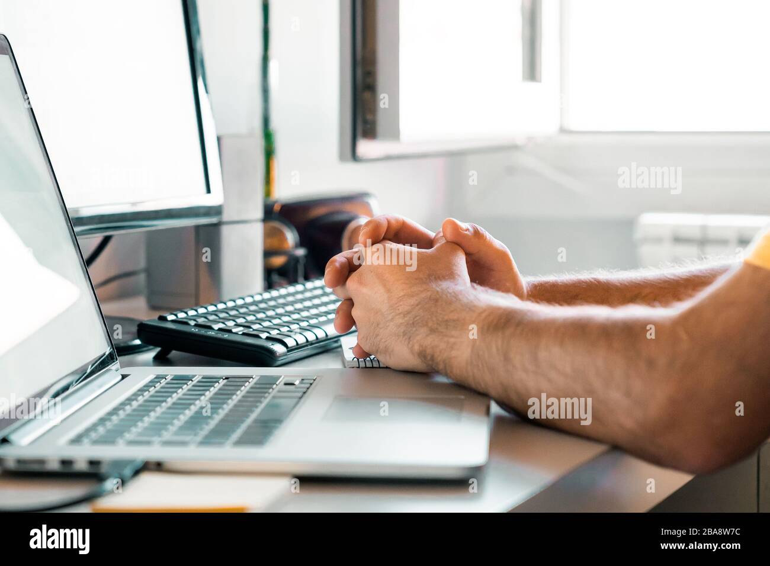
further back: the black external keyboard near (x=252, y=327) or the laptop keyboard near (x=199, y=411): The black external keyboard.
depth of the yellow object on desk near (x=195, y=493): 0.59m.
